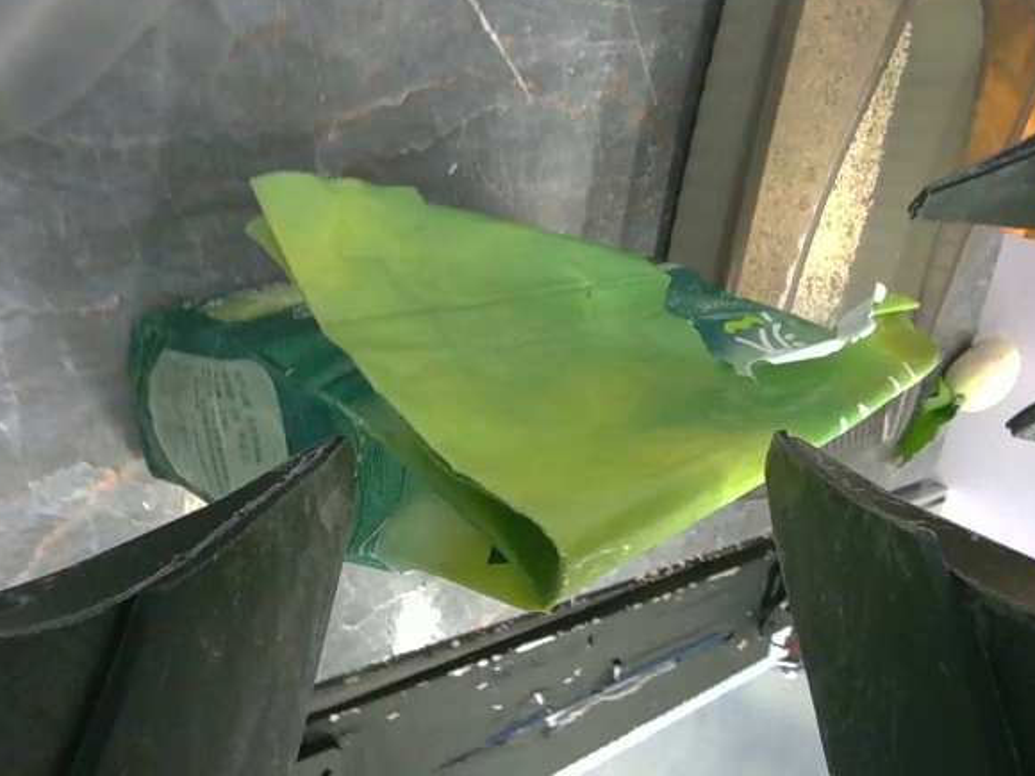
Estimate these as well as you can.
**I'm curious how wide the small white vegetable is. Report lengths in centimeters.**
Around 6.4cm across.

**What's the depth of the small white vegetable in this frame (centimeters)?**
Around 81.4cm.

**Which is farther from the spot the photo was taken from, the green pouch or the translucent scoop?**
the translucent scoop

